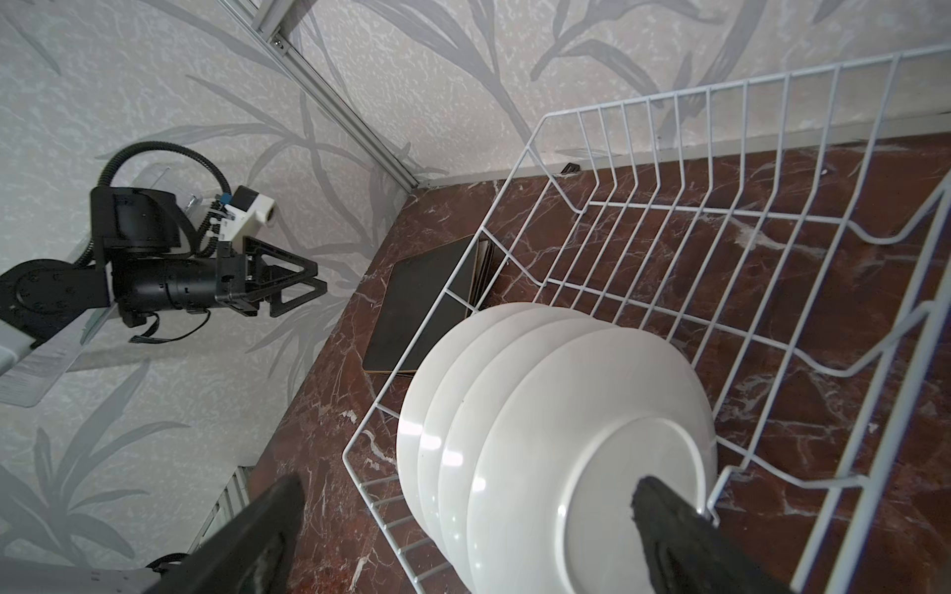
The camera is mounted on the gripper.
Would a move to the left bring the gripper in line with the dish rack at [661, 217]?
no
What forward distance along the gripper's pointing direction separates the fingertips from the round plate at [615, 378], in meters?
0.086 meters
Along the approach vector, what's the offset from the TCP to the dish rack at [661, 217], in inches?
12.6 inches
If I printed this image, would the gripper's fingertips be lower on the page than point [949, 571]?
no
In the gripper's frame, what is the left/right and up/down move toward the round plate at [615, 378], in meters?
right by 0.087 meters / down by 0.034 meters
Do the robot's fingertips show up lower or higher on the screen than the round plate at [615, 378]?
lower
